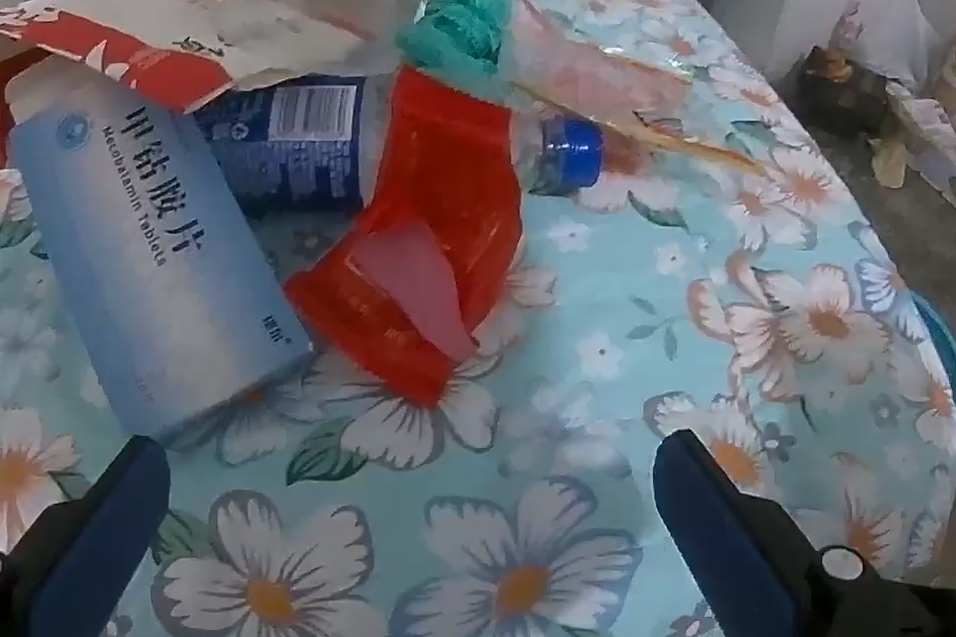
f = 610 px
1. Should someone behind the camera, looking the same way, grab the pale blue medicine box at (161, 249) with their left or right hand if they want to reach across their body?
right
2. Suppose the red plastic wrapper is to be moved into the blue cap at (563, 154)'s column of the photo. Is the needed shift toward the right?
yes
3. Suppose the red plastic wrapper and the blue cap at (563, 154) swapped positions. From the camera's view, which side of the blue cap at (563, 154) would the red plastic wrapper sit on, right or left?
right
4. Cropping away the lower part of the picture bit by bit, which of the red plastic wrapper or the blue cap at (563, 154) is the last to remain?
the blue cap
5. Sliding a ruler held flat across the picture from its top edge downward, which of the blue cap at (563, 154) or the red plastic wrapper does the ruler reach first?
the blue cap
